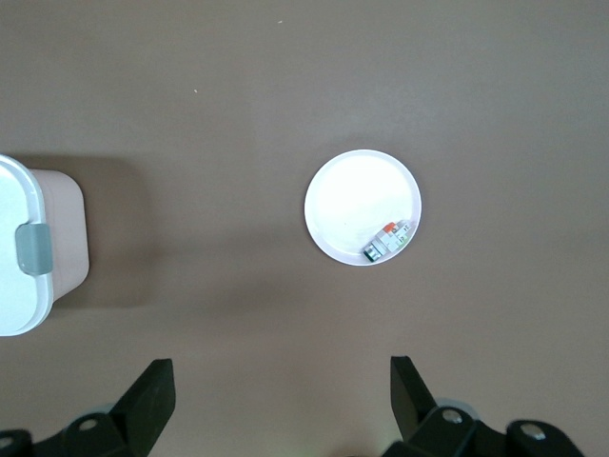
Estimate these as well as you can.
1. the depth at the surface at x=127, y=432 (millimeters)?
About 112 millimeters.
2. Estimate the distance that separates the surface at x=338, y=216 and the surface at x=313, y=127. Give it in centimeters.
About 14.8 centimeters.
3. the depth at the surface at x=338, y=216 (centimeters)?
About 59.9 centimeters.
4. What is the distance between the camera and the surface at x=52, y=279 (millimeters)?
About 491 millimeters.
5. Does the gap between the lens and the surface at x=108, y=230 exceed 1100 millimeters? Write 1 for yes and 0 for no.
0
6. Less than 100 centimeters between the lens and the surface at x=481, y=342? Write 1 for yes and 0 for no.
1
